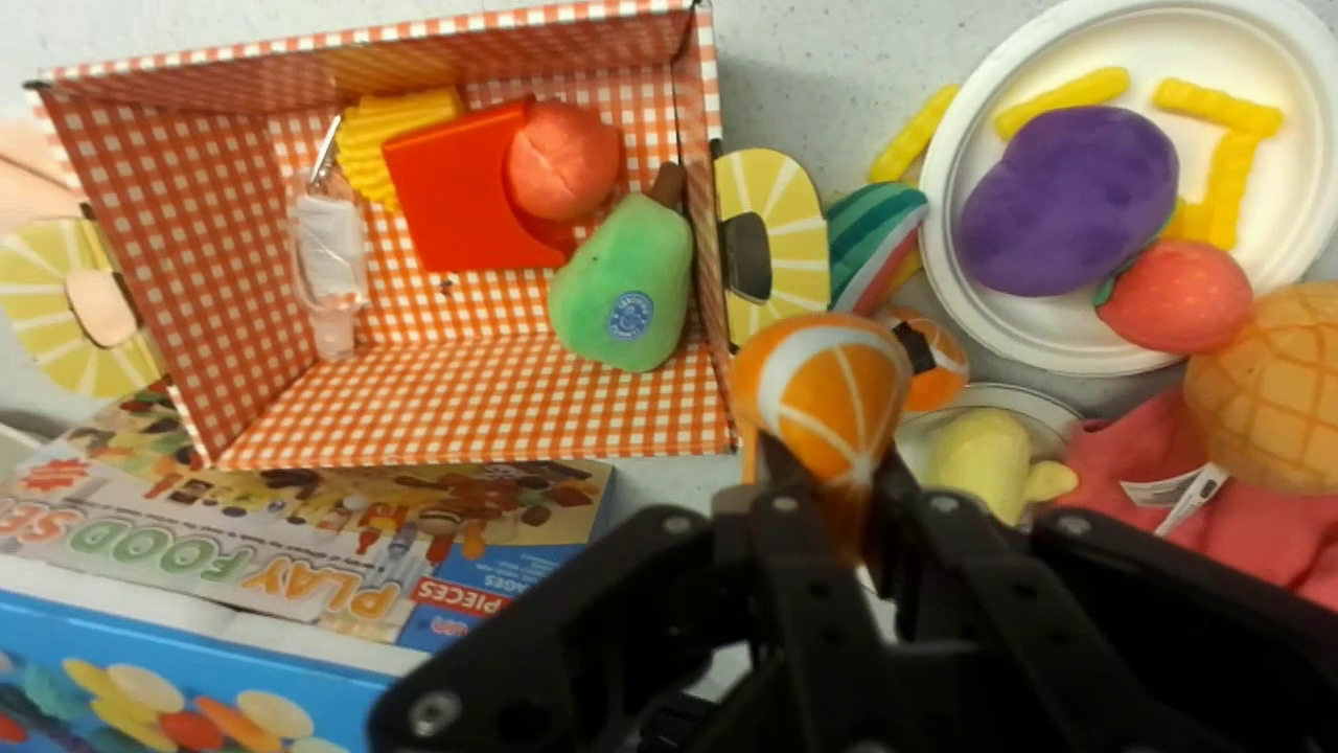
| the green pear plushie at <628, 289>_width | 7.6 cm. |
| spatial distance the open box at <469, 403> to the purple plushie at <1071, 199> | 27.9 cm. |
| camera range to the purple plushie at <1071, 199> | 30.1 cm. |
